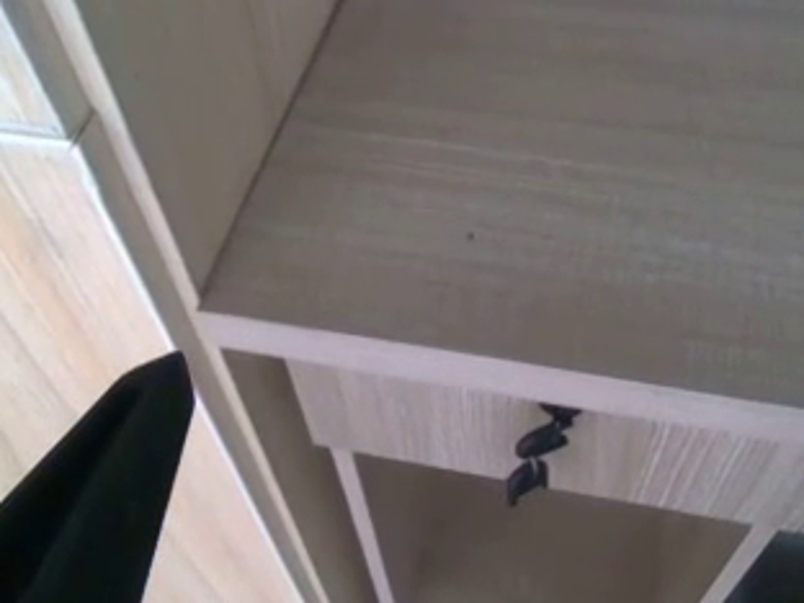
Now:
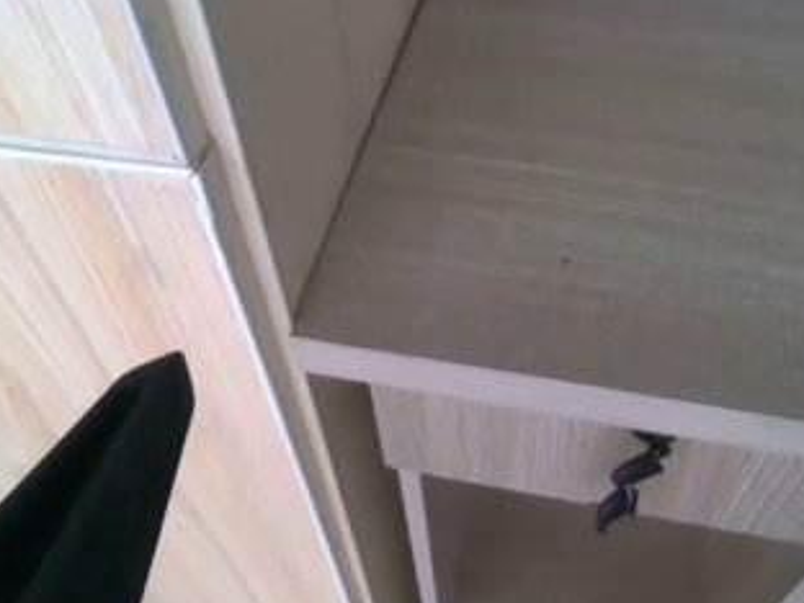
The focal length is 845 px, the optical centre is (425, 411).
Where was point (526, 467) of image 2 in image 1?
[447, 443]
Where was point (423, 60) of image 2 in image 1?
[345, 42]
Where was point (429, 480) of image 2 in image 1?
[361, 459]
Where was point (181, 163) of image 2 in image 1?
[60, 135]
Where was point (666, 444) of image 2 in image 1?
[569, 416]
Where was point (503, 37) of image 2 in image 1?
[425, 19]
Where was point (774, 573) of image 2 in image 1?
[711, 552]
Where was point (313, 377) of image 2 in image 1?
[228, 353]
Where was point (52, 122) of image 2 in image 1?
out of view
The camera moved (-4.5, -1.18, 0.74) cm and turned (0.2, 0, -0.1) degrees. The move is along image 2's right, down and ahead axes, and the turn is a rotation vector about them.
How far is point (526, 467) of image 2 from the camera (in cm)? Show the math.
In image 1: (447, 443)
Lens distortion: small
With the camera's turn undone = (447, 443) rotated by (-0.2, 0, 0.1) degrees = (447, 446)
Disparity in x = 447 - 526 = -79 px
Pixels from centre = 447 - 425 = 22 px
Depth = (focal length × move right - pixels from centre × move ahead) / disparity = (845 × (-4.5) - 22 × 0.74) / (-79) = (-3802.5 - 16.28) / (-79) = -3818.78 / (-79) = 48.3 cm
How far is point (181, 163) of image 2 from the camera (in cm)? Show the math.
In image 1: (60, 135)
Lens distortion: small
With the camera's turn undone = (60, 135) rotated by (-0.2, 0, 0.1) degrees = (61, 138)
Disparity in x = 61 - 181 = -120 px
Pixels from centre = 61 - 425 = -364 px
Depth = (focal length × move right - pixels from centre × move ahead) / disparity = (845 × (-4.5) - (-364) × 0.74) / (-120) = (-3802.5 - (-269.36)) / (-120) = -3533.14 / (-120) = 29.4 cm
